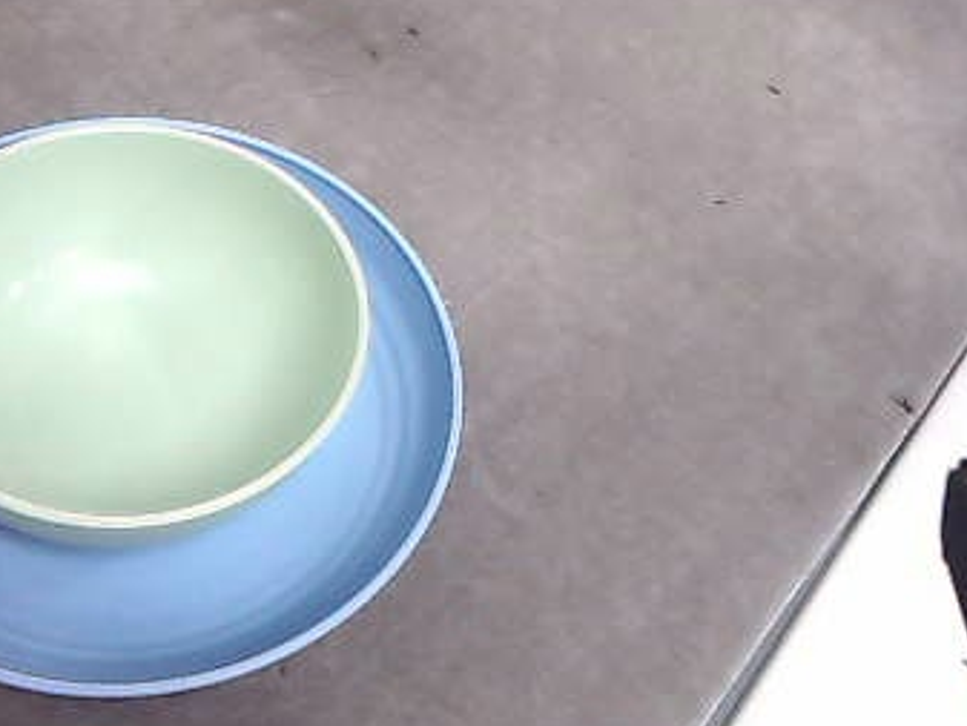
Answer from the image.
I need the approach-axis distance from the fingertips to the plate at (193, 606). Measure in millimeters.
204 mm.
Is the green bowl at (116, 325) at a distance of less than 700 mm from the tips of the gripper fingers? True or false?
True.
Please report the up or down distance, in the wrist camera image, between the gripper's pointing line and the plate at (193, 606). Measure in millimeters.
Down 172 mm.
teleop check: sideways distance from claw to the plate at (193, 606)? Measure in millimeters.
Left 79 mm.
